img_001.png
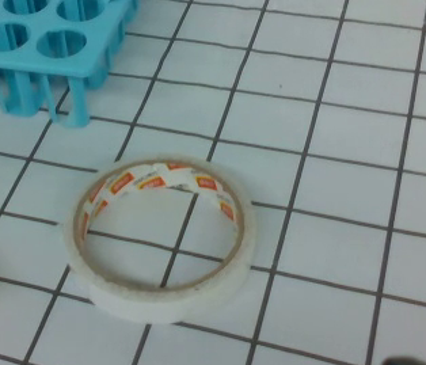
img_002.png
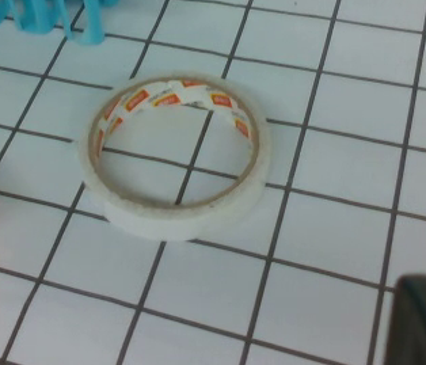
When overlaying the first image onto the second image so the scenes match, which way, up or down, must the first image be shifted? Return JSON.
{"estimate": "up"}
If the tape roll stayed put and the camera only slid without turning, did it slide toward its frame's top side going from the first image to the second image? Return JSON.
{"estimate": "no"}
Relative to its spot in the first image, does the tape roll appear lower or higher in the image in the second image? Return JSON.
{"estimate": "higher"}
